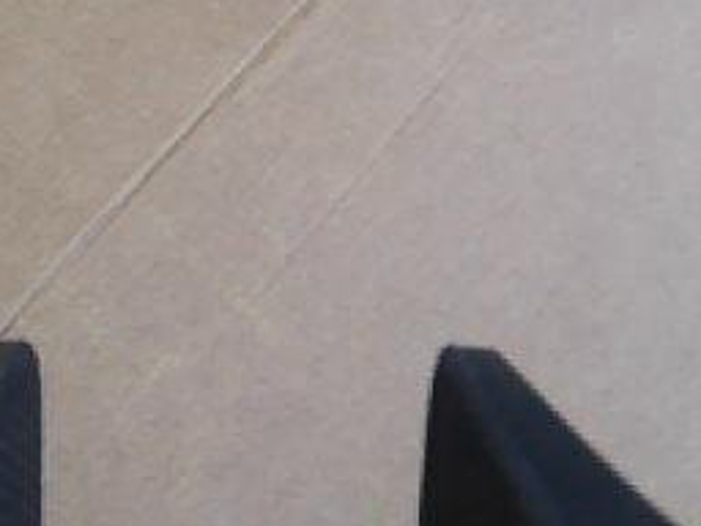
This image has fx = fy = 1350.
The camera is separated from the spot at pixel x=595, y=319 by 337mm.
Looking through the camera, the spot at pixel x=217, y=330 is about 334mm away.
The estimated depth of the spot at pixel x=666, y=360 from the camera is 332mm.
The z-distance from the camera to the spot at pixel x=291, y=34 is 371mm.
The segment joining the spot at pixel x=628, y=253 and the spot at pixel x=291, y=34 has a length of 107mm.
Measured from the camera, the spot at pixel x=168, y=354 is 331mm away.
